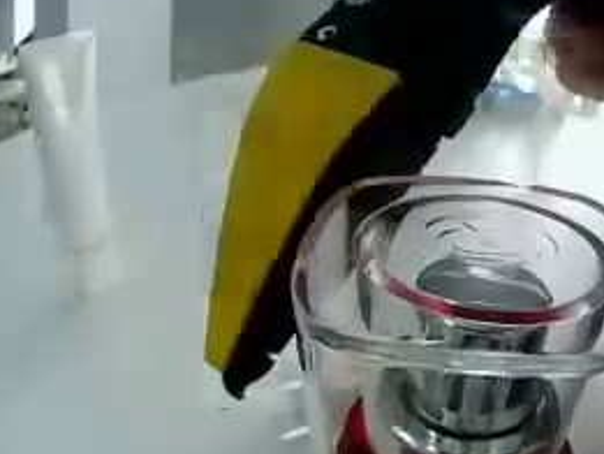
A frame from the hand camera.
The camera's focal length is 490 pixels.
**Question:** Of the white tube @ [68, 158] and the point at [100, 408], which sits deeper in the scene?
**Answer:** the white tube @ [68, 158]

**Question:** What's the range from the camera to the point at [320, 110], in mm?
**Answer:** 69 mm

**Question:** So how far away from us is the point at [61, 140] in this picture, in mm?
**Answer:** 297 mm

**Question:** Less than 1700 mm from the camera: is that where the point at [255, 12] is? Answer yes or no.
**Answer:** no

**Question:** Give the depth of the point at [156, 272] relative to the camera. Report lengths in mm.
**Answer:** 373 mm

